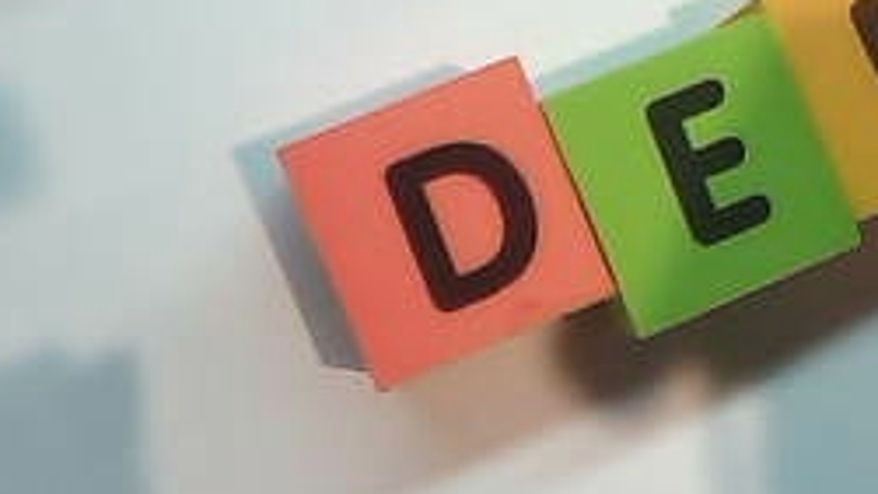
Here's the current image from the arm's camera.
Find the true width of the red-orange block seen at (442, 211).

Around 4.9 cm, I'd say.

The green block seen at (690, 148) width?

I'd put it at 4.8 cm.

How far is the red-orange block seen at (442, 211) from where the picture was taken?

I'd estimate 30.5 cm.

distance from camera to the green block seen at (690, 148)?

Depth: 31.4 cm.

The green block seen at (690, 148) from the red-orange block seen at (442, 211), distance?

It comes to 5.0 cm.

